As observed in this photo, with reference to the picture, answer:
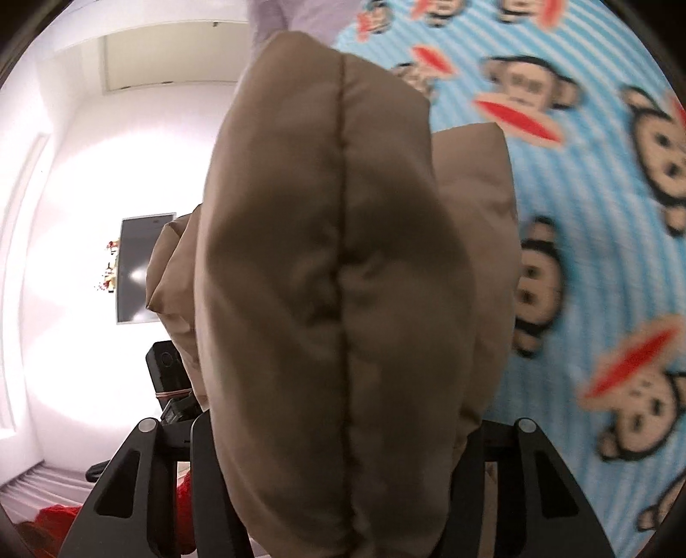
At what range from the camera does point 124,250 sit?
1.392 m

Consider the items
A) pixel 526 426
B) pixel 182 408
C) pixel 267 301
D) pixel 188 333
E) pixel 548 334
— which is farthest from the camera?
pixel 182 408

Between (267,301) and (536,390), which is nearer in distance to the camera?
(267,301)

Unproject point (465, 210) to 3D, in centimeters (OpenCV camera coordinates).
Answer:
(4.0, -2.5, 7.0)

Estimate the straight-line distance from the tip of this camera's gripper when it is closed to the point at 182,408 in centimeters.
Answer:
16.2

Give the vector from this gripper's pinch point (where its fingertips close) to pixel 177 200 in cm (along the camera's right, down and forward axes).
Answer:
(-112.7, -68.6, 139.6)

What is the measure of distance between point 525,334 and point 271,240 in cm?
12.4

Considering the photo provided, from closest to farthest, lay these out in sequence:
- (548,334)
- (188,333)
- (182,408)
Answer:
1. (548,334)
2. (188,333)
3. (182,408)

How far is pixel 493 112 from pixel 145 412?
2.176 metres

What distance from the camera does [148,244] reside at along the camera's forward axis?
150.2 centimetres

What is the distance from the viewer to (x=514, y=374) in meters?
0.107

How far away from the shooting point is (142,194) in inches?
54.20

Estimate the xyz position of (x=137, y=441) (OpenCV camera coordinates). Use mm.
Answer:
(-63, 47, 54)

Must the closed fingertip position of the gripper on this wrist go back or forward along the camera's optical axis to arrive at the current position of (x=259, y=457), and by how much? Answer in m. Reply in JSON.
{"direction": "back", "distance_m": 0.086}

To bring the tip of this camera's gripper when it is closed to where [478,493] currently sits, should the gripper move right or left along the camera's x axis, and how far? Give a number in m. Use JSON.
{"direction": "right", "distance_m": 0.036}

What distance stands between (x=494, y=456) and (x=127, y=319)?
2016mm

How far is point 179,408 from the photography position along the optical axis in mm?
182

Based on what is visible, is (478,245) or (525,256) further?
(525,256)

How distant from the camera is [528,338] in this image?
10.1cm

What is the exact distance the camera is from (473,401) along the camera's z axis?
65 mm

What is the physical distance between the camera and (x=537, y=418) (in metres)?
0.092

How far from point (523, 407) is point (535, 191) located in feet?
0.357

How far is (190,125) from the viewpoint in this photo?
63.03 inches

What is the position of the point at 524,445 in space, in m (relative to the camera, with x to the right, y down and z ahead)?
(0.060, 0.049, 0.056)

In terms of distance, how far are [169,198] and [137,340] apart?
1.033m

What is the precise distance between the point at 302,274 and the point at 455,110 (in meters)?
0.156

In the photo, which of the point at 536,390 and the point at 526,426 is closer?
the point at 526,426
